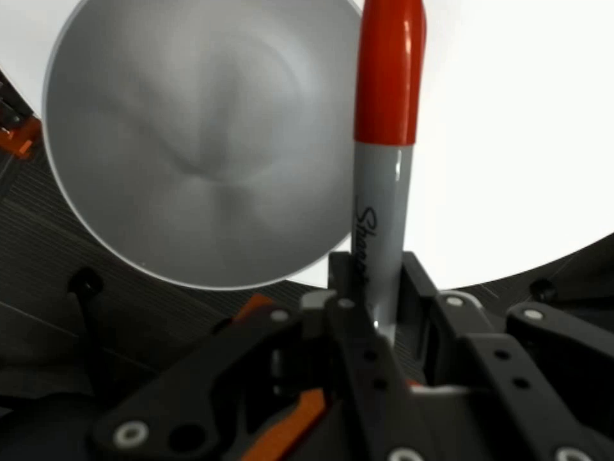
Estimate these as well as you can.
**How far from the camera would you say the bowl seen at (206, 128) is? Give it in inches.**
around 11.6 in

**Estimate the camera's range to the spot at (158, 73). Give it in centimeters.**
around 27.2 cm

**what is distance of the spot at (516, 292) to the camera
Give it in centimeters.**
around 138.7 cm

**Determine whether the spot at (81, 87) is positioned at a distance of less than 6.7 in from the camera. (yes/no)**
no

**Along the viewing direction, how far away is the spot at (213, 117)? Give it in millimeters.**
around 292 mm

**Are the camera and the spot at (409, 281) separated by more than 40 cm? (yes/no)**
no

